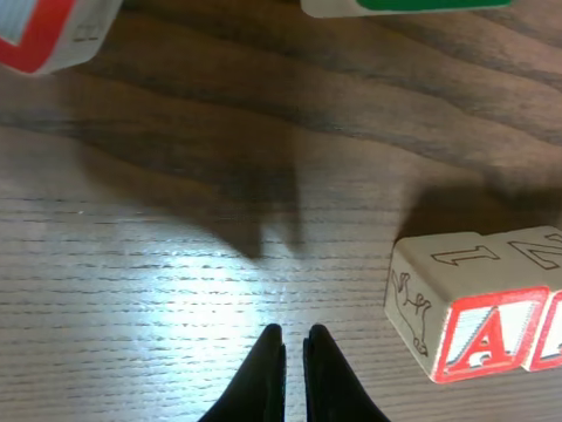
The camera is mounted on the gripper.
> Do you know how wide the block near (465, 304) is?
~4.4 cm
> Tell me how far into the scene the block near (465, 304) sits, measured from the camera.
~9.2 cm
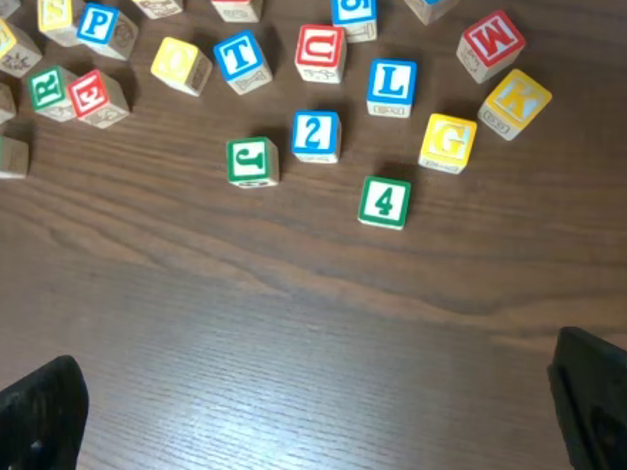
> Do you know how wide the cube near (394, 73) is?
~3.0 cm
> Tell me how far into the scene the cube near (394, 73) sits, measured from the camera.
~31.0 cm
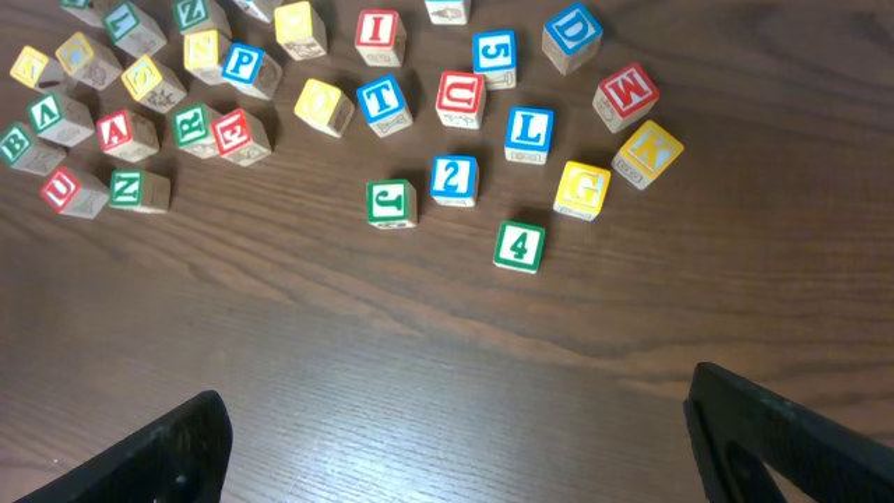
> Tell me how far into the scene the block near (528, 130) sits, measured from the camera.
~31.3 cm
